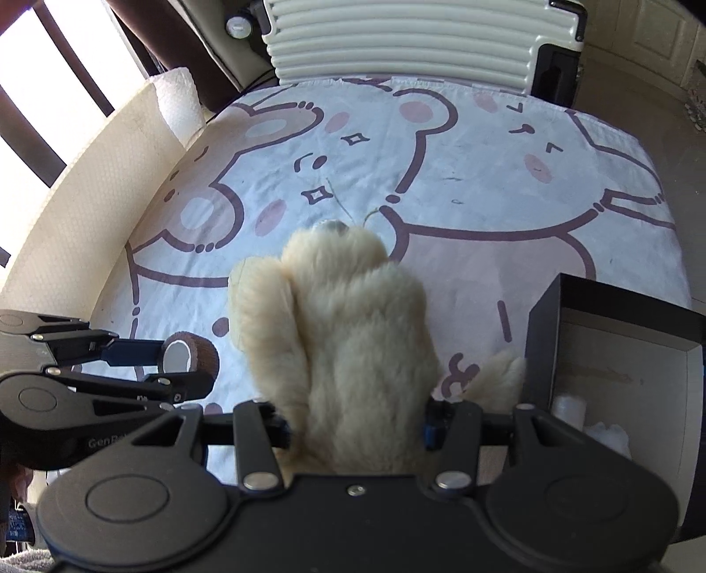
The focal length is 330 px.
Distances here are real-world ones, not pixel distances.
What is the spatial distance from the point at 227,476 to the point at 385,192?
0.309 m

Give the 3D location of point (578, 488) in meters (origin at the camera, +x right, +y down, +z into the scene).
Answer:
(0.043, 0.036, 0.046)

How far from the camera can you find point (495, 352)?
241 mm

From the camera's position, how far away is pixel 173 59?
37.9 cm

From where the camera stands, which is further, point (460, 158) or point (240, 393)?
point (460, 158)

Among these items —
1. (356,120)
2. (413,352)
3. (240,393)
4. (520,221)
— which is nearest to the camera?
(413,352)

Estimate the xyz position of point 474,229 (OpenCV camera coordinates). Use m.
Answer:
(0.107, -0.070, 0.289)

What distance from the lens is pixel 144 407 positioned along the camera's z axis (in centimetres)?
11.7

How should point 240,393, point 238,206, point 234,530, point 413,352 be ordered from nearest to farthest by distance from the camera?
1. point 234,530
2. point 413,352
3. point 240,393
4. point 238,206

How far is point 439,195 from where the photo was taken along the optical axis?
0.312 metres

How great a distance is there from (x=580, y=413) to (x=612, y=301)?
0.281 ft

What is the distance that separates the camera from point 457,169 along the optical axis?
32.5 centimetres

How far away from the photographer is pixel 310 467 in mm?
96

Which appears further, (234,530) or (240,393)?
(240,393)

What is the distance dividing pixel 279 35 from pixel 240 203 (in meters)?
0.306

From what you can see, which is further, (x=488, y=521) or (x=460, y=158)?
(x=460, y=158)

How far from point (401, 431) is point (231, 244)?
0.303 m

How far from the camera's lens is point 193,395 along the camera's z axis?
176 millimetres

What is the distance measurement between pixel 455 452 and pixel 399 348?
0.142 ft

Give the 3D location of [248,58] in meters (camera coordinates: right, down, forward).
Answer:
(-0.203, -0.448, 0.447)

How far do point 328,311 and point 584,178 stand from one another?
0.365m

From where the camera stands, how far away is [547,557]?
0.106ft

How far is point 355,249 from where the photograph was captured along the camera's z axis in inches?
4.52
